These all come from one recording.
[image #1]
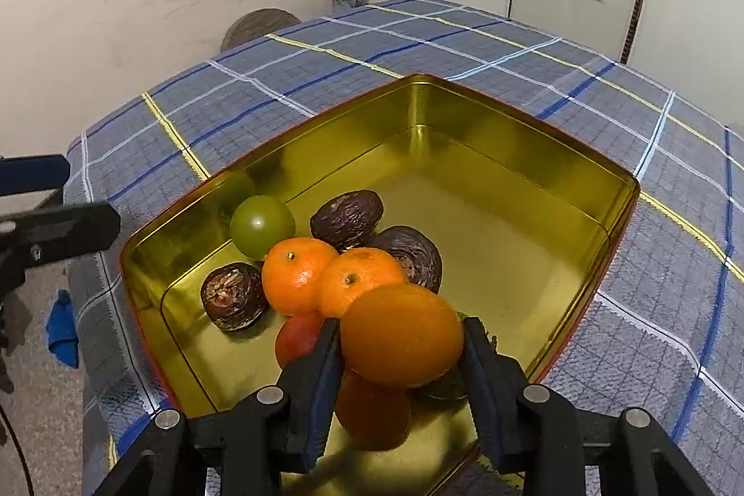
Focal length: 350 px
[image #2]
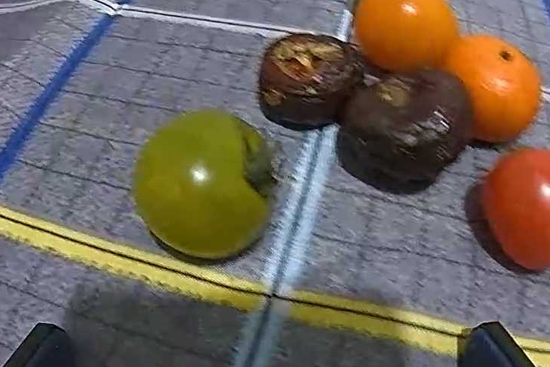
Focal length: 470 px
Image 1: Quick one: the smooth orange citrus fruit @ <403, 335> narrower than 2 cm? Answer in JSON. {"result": false}
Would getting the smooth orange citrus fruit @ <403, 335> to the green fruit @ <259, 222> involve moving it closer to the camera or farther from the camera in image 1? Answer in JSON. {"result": "farther"}
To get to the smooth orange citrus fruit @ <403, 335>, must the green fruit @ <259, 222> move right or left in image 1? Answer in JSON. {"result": "right"}
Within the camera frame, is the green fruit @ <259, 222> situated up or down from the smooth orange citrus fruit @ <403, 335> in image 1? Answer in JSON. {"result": "up"}
